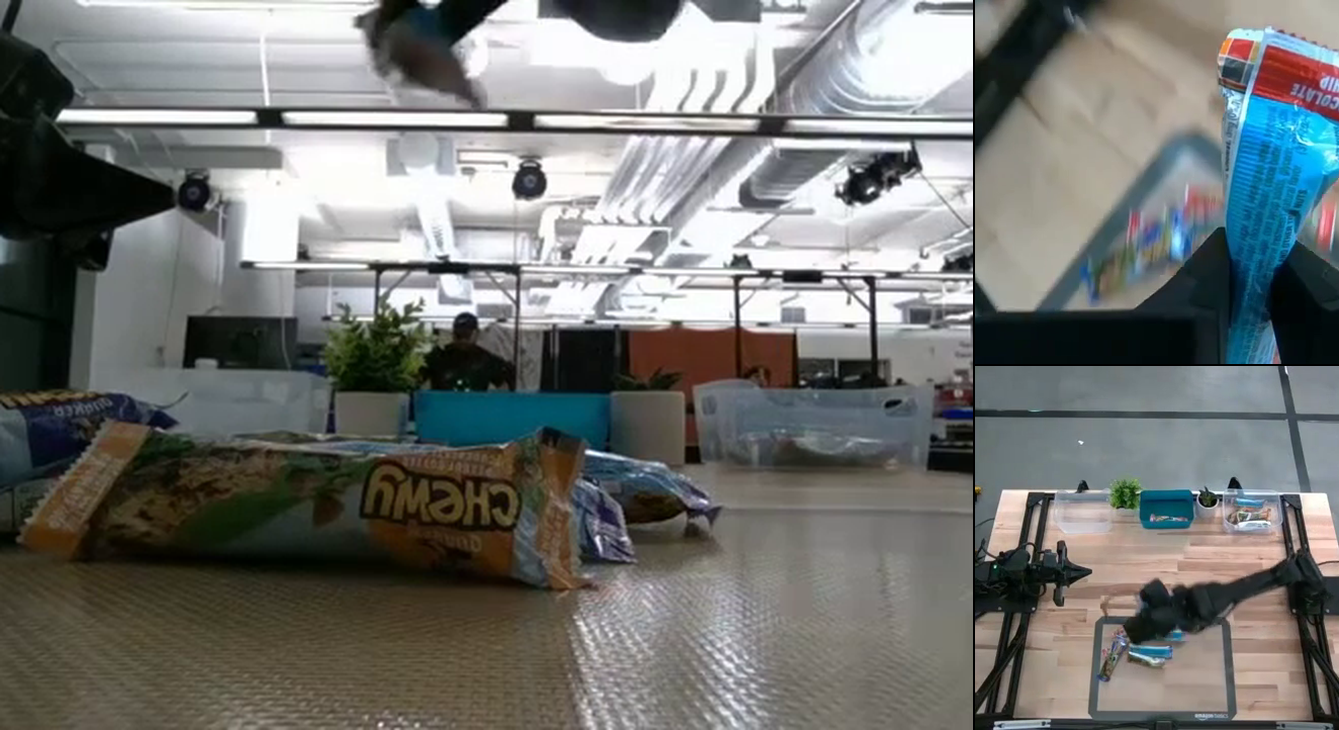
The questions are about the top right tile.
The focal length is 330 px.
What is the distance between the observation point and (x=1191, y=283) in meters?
0.066

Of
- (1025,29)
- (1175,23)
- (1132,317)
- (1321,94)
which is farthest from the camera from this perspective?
(1025,29)

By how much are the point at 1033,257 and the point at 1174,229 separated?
0.174 meters

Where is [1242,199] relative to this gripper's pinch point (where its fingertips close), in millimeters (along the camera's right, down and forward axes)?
(-10, -15, -34)

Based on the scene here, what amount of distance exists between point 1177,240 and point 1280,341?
225mm

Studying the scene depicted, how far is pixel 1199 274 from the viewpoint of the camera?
7.0cm

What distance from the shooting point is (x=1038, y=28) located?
1.411ft

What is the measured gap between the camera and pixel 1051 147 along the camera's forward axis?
1.350ft

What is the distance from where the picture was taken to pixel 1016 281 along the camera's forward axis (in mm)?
393

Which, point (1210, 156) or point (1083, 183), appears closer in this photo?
point (1210, 156)

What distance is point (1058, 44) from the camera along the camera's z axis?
44.1cm

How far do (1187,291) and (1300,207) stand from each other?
30 millimetres

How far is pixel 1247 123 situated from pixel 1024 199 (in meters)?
0.386

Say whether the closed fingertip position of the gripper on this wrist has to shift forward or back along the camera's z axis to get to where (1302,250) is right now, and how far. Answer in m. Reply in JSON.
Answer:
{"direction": "back", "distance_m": 0.027}

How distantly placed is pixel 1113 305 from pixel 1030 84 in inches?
11.62

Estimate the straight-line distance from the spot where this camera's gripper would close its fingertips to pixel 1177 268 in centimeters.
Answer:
21.2

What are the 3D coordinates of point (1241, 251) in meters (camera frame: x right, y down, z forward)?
(0.020, 0.016, 0.075)

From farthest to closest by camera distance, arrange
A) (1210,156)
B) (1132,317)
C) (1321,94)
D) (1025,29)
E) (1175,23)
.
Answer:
(1025,29), (1175,23), (1210,156), (1321,94), (1132,317)

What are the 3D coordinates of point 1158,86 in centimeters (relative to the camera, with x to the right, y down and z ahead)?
(0.3, -10.3, 36.1)

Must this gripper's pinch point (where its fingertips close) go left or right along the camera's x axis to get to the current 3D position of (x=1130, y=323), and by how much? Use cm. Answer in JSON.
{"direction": "left", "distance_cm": 3.2}

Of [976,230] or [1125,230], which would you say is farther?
[976,230]

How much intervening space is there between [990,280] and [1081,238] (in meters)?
0.130

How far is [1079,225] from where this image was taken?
37.0cm

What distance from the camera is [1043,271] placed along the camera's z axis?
37.9 centimetres

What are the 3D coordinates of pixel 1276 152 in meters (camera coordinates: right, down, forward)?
(0.025, -0.006, 0.066)

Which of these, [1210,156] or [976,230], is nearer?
[1210,156]

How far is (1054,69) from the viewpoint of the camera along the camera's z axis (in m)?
0.436
